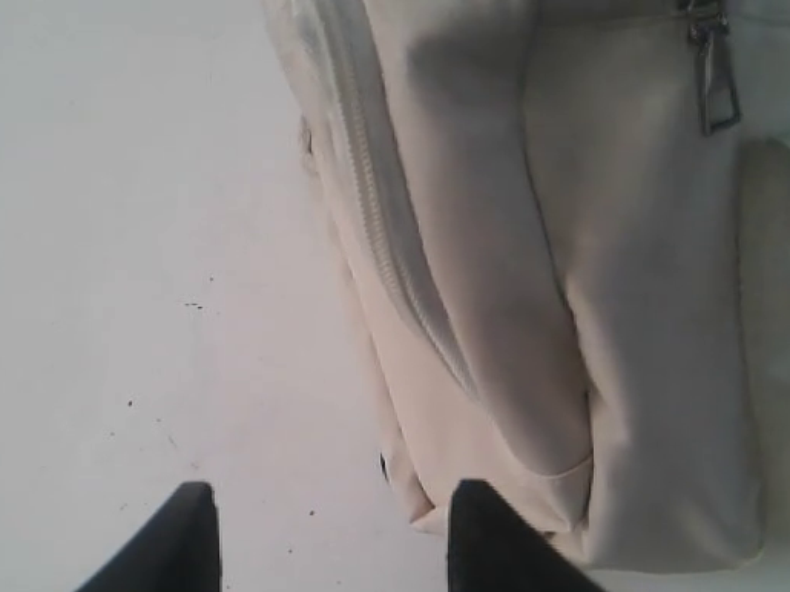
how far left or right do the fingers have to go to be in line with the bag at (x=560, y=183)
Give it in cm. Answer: Looks like 6.2 cm right.
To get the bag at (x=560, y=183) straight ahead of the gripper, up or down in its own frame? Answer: Go up.
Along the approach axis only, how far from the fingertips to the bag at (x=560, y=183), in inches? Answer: 4.0 in.
